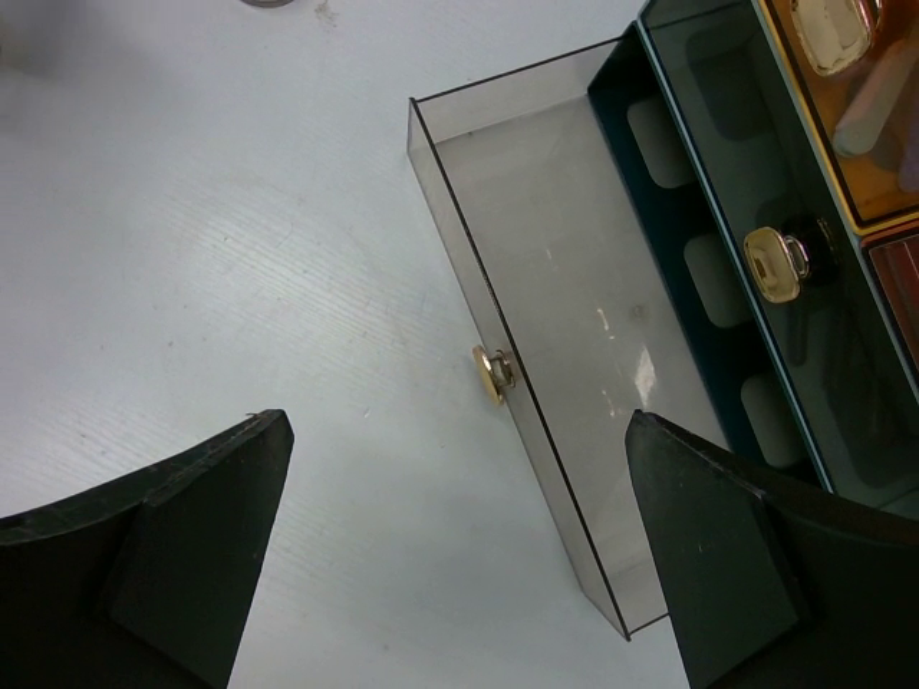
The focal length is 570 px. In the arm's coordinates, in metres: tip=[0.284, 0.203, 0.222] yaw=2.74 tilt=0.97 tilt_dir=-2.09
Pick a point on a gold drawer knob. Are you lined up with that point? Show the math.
Gold drawer knob: pixel (496, 372)
Going straight down, the gripper lands at: (403, 409)
Offset right in the picture ≈ 0.052 m
Offset up in the picture ≈ 0.022 m
Picture right, in the arm's axes = (cos(yaw), sin(yaw)) = (cos(2.74), sin(2.74)) = (-0.920, 0.391)
Picture up, in the arm's axes = (-sin(yaw), cos(yaw)) = (-0.391, -0.920)
Move = offset right × picture right + offset up × picture up = 0.052 × (-0.920, 0.391) + 0.022 × (-0.391, -0.920) = (-0.056, 0.000) m
Goal = tip + move = (0.284, 0.203) + (-0.056, 0.000) = (0.228, 0.203) m
Distance to move = √((-0.056)² + 0.000²) = 0.056 m
Lined up (within 0.02 m)? 0.056 ≥ 0.02, so no
